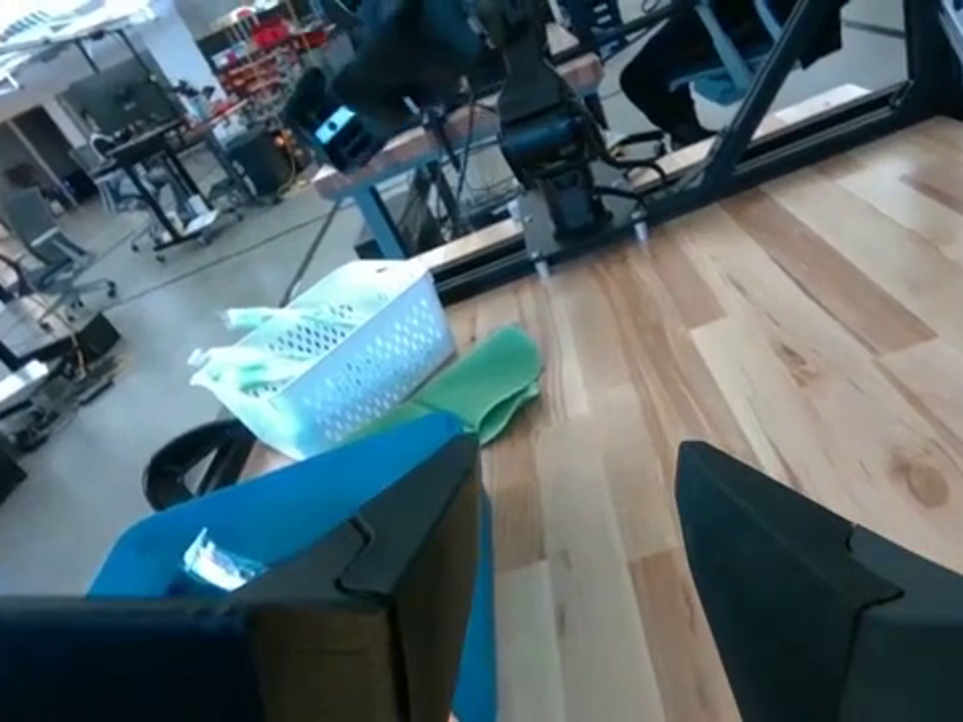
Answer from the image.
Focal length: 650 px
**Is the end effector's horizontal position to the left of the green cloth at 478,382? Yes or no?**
no

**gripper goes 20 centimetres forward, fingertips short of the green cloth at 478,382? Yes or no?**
yes

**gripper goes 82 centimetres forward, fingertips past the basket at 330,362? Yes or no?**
yes

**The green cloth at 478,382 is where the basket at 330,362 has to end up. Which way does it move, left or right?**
right

